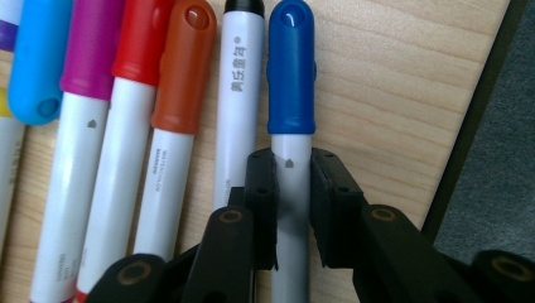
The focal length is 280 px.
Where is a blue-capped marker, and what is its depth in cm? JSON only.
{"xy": [290, 70], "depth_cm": 7.8}
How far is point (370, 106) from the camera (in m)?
0.11
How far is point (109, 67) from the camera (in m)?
0.10
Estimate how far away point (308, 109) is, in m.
0.08
